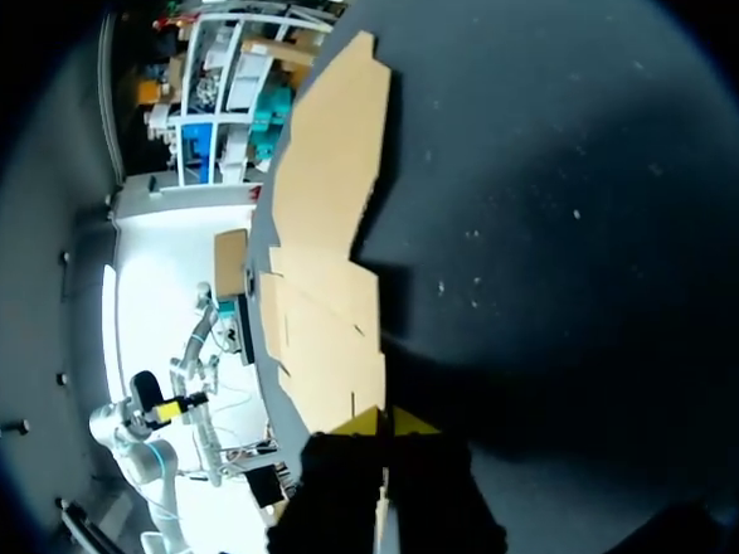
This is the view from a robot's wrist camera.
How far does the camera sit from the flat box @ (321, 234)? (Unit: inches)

7.3 inches

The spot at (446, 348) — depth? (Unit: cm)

10.0 centimeters

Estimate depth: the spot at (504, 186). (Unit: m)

0.076 meters

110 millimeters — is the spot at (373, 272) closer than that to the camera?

No

